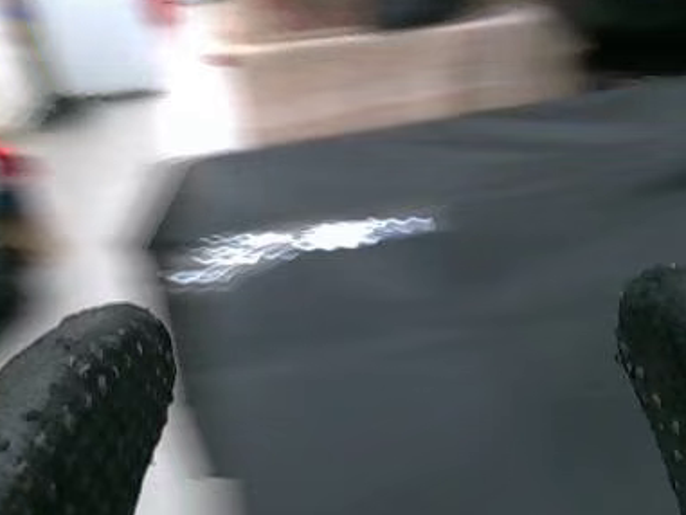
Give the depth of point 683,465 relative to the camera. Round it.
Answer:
approx. 8 centimeters
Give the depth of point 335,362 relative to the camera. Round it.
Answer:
approx. 41 centimeters
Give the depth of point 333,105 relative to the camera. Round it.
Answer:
approx. 104 centimeters
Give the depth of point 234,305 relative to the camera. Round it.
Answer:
approx. 48 centimeters
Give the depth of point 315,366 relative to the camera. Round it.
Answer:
approx. 40 centimeters
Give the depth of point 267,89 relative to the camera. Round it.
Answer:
approx. 103 centimeters
